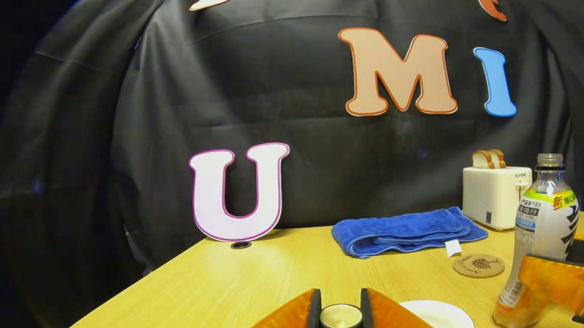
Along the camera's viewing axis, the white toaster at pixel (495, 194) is 454 mm out.
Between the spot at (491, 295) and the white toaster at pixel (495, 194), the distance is 418 mm.
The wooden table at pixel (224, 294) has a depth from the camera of 305 mm.
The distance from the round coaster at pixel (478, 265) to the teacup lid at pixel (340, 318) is 337 mm.
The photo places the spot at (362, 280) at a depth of 318 mm.
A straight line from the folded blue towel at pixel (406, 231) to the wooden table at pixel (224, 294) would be 403 mm long.
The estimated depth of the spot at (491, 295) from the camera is 173 mm.
